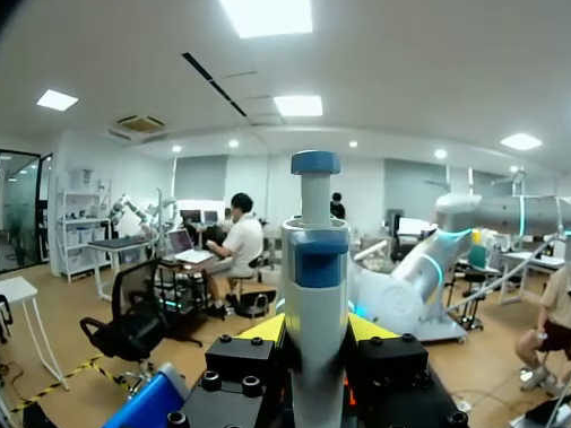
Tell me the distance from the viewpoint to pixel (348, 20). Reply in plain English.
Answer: About 1.32 m.
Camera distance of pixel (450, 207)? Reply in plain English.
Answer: It's about 0.51 m away.
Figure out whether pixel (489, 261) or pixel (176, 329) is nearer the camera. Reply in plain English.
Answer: Should be pixel (176, 329).
